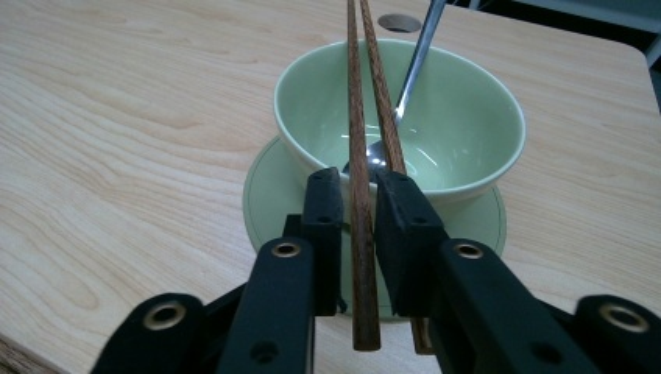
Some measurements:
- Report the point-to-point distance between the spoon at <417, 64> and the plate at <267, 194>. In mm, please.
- 118 mm.
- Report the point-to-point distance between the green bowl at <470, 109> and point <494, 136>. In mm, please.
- 28 mm.
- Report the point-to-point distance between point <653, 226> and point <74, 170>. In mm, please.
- 369 mm.
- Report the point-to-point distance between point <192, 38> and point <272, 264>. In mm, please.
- 346 mm.
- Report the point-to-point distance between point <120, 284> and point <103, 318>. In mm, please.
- 17 mm.
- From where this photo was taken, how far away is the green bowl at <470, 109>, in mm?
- 194 mm.
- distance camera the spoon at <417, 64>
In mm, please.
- 199 mm.
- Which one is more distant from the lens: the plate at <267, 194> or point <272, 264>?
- The plate at <267, 194>.
